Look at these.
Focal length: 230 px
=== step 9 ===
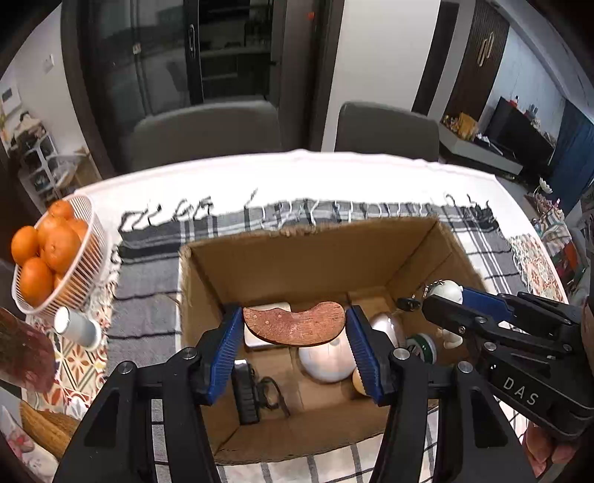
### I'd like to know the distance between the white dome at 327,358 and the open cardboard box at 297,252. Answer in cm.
About 11.9 cm apart.

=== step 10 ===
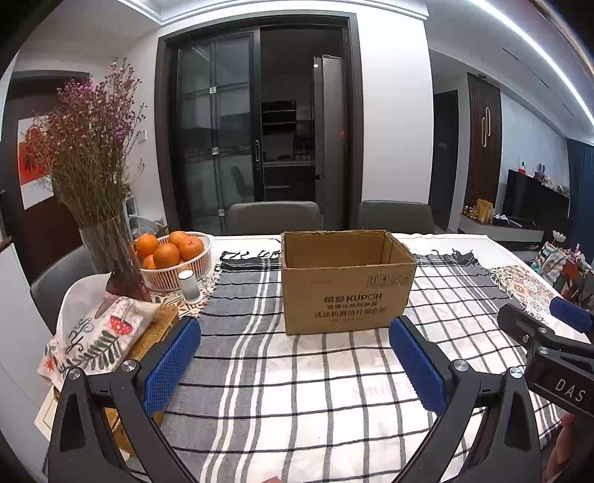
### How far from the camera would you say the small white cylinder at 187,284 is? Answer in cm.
That's 47.8 cm.

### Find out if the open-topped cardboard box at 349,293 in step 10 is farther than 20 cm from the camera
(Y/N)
Y.

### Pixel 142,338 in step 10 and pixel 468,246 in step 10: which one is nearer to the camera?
The nearer one is pixel 142,338 in step 10.

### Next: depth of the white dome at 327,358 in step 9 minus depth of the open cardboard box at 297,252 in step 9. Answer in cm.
It's 3.1 cm farther away.

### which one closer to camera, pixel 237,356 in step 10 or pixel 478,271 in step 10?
Pixel 237,356 in step 10 is closest.

